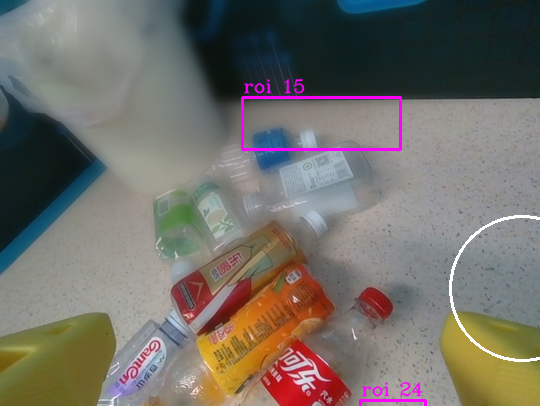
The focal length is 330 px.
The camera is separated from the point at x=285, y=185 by 16 in.
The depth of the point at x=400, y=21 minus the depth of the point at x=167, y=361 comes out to 5 in.
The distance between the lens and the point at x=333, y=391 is 10 in.
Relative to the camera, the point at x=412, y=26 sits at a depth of 18 in.
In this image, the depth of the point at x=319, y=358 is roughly 10 in.
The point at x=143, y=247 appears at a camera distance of 20 in.
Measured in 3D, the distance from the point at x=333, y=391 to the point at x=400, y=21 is 18 in.
